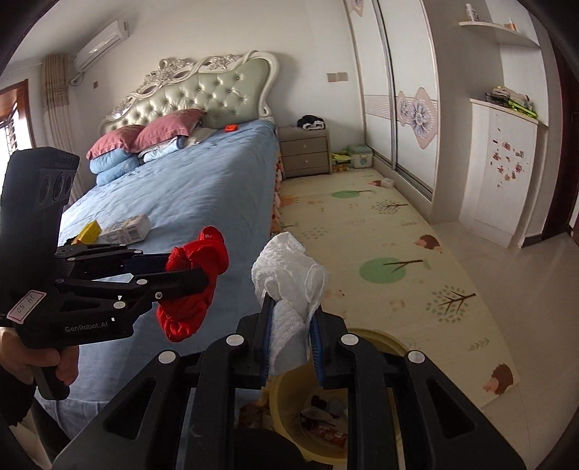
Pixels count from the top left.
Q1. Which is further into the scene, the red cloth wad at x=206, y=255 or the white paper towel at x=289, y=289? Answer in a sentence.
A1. Between the red cloth wad at x=206, y=255 and the white paper towel at x=289, y=289, the one lying at greater depth is the red cloth wad.

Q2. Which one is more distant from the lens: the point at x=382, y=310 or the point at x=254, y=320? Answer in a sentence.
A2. Of the two, the point at x=382, y=310 and the point at x=254, y=320, the farther is the point at x=382, y=310.

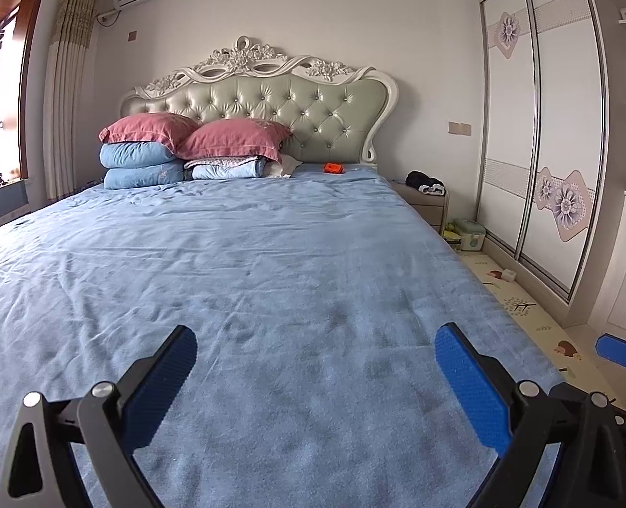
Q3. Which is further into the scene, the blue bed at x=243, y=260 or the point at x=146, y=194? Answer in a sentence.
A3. Between the blue bed at x=243, y=260 and the point at x=146, y=194, the one lying at greater depth is the point at x=146, y=194.

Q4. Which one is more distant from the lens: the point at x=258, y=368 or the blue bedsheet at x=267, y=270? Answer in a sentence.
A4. Of the two, the point at x=258, y=368 and the blue bedsheet at x=267, y=270, the farther is the blue bedsheet at x=267, y=270.

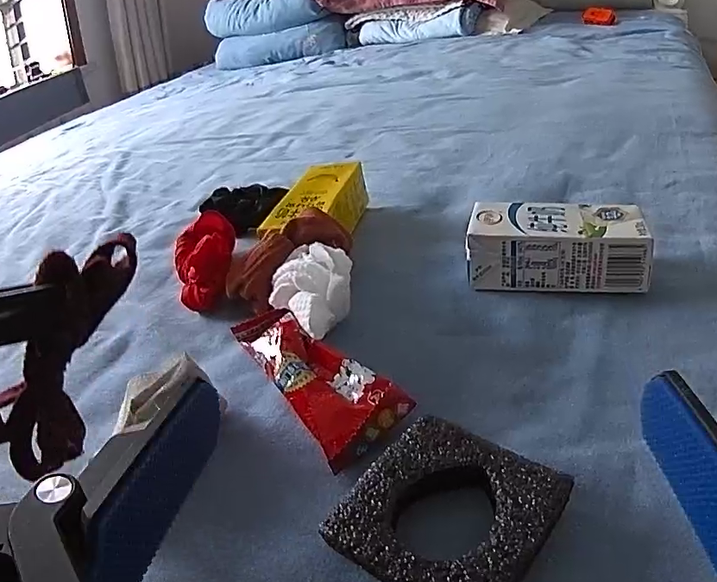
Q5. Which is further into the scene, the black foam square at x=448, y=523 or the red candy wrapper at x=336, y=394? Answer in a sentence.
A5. Between the black foam square at x=448, y=523 and the red candy wrapper at x=336, y=394, the one lying at greater depth is the red candy wrapper.

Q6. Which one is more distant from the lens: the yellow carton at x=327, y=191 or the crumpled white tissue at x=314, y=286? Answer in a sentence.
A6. Of the two, the yellow carton at x=327, y=191 and the crumpled white tissue at x=314, y=286, the farther is the yellow carton.

